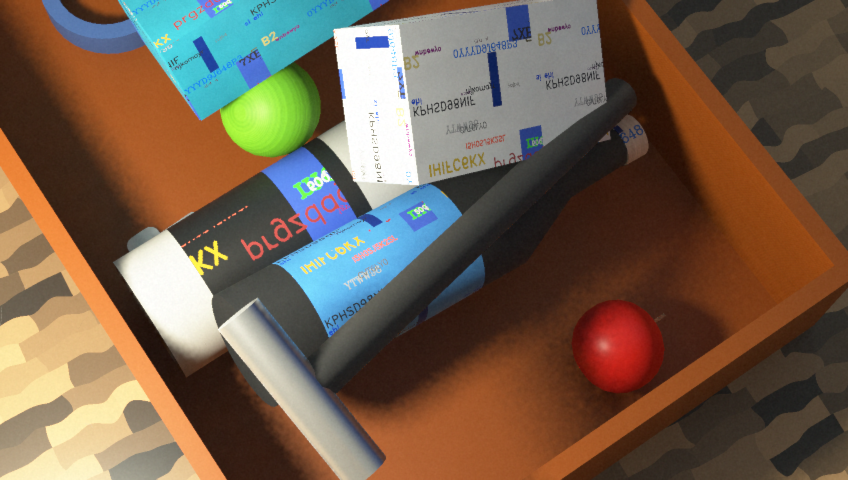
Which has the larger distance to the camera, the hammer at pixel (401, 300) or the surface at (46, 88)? surface at (46, 88)
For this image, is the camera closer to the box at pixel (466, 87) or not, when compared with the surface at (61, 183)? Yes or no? yes
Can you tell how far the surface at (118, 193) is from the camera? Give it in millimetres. 1086
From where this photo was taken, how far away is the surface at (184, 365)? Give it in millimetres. 988
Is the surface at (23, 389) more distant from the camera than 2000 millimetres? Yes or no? no
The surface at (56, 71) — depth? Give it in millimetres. 1115
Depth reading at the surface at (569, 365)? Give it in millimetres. 1051
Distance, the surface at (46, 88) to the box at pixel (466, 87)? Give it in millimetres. 348
